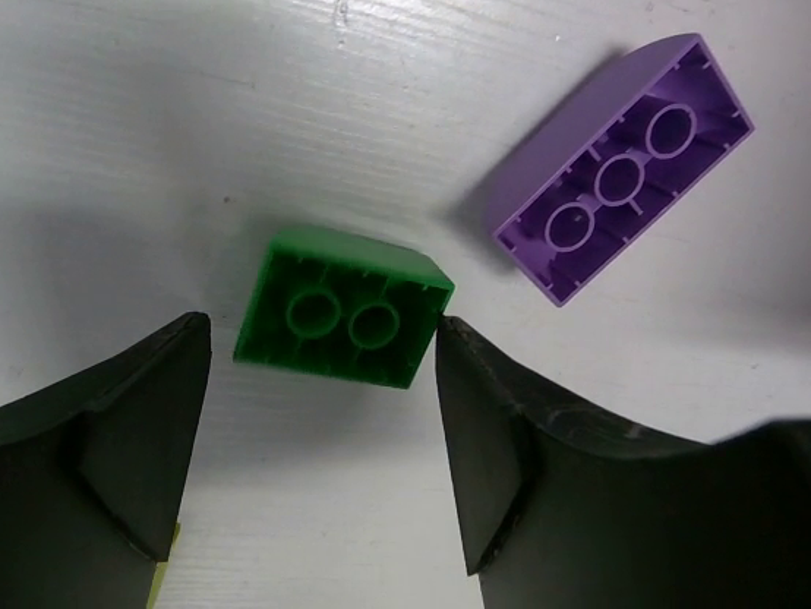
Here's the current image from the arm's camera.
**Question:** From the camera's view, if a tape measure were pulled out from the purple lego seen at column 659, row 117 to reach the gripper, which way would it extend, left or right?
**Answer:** Left

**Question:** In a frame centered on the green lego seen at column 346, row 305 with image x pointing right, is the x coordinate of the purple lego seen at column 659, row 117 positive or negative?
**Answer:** Positive

